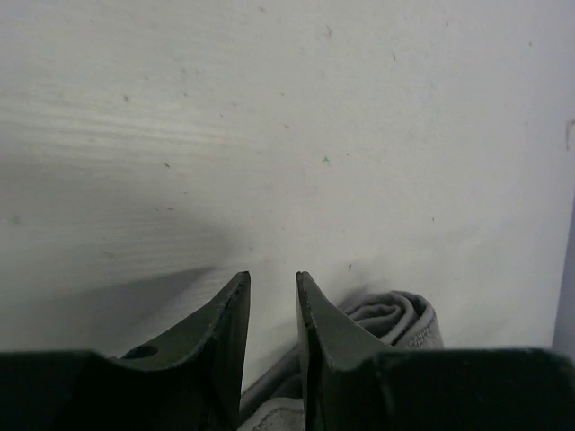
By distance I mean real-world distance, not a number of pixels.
The vector from the spot at 556,63 to the spot at 199,227 has a length of four hundred ninety-seven millimetres.
From the viewpoint, the spot at 556,63 is farther than the spot at 384,371 by approximately three hundred ninety-two millimetres.
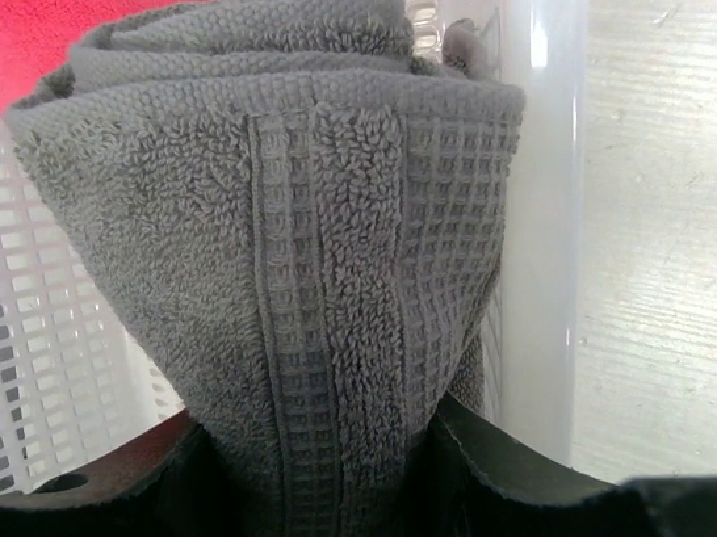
The vector from the spot at 373,298 to the spot at 688,188 has a length of one hundred forty-one millimetres.
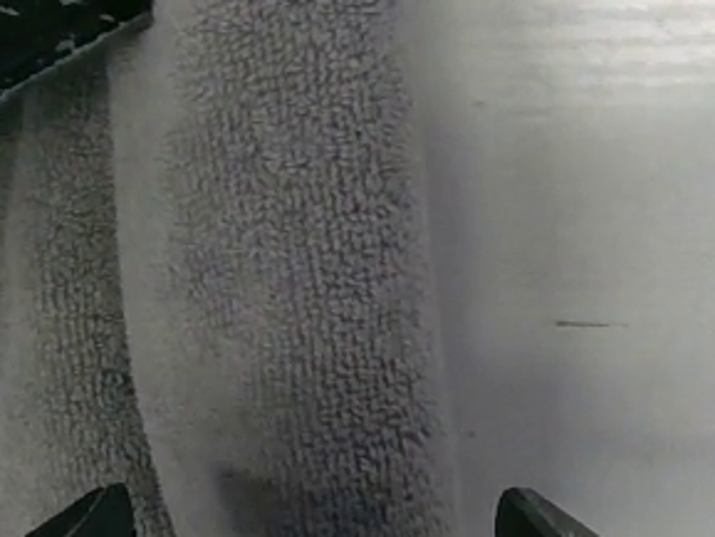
The vector from the spot at 303,233 to the spot at 471,147 has a length of forty-eight millimetres.
